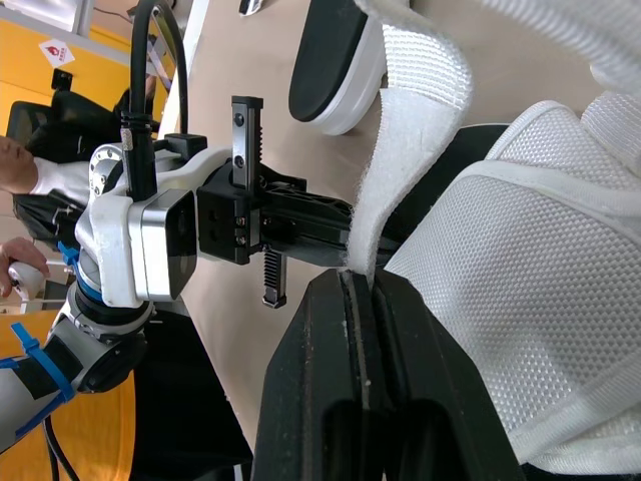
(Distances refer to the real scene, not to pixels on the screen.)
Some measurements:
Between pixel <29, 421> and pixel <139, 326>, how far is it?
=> 9.3cm
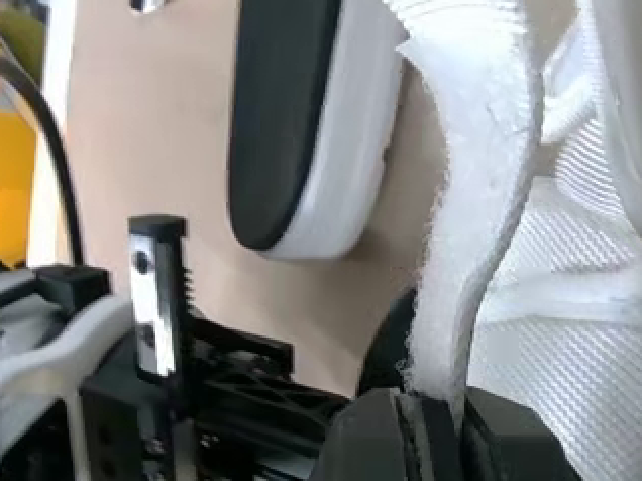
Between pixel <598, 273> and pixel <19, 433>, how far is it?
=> 12.8cm
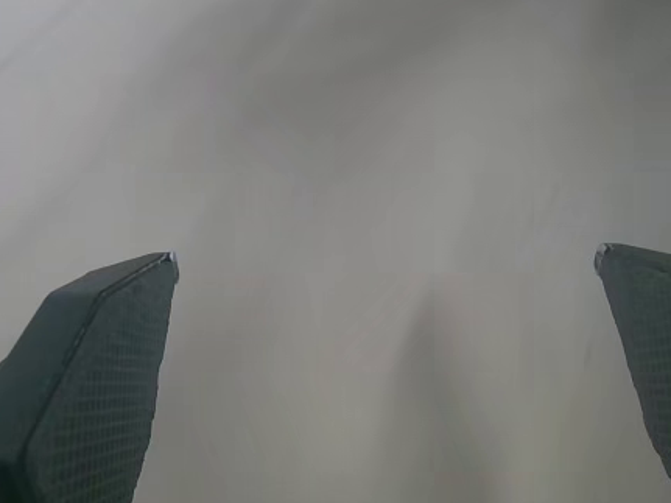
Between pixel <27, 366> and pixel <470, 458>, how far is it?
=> 11.7cm
